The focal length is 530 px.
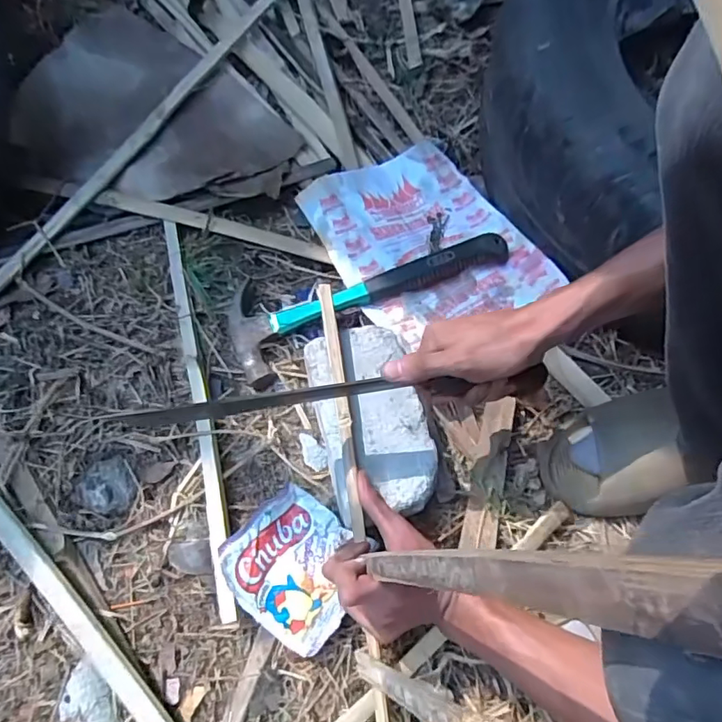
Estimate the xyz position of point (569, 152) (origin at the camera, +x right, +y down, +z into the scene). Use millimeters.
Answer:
(195, -192, 527)

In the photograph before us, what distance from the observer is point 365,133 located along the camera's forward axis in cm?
74.6

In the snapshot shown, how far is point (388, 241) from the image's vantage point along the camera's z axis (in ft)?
2.156

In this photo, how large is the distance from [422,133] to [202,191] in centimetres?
30.9

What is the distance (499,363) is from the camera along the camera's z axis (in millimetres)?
415

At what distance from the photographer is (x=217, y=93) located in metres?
0.764

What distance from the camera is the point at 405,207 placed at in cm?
69.2

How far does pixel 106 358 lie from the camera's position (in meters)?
0.607

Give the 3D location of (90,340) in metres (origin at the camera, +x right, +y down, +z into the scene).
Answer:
(-0.308, -0.020, 0.618)

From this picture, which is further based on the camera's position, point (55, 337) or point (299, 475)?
point (55, 337)

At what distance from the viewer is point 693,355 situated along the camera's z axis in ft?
1.086

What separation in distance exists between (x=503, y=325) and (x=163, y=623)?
410mm

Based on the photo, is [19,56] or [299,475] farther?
[19,56]

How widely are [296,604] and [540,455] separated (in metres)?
0.295

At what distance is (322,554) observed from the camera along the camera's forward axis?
1.634 ft

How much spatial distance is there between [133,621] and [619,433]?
0.503 metres

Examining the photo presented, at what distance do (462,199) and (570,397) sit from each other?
0.280 meters

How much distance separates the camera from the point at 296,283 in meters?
0.666

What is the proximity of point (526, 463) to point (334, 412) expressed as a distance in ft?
0.720

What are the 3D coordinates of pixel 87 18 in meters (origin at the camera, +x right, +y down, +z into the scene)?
(-0.387, -0.476, 0.821)

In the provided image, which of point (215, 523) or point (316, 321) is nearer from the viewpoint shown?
point (215, 523)

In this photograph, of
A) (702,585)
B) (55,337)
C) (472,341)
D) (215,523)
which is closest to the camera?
(702,585)

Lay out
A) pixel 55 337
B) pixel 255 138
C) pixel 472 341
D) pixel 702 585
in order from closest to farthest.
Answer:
pixel 702 585 < pixel 472 341 < pixel 55 337 < pixel 255 138
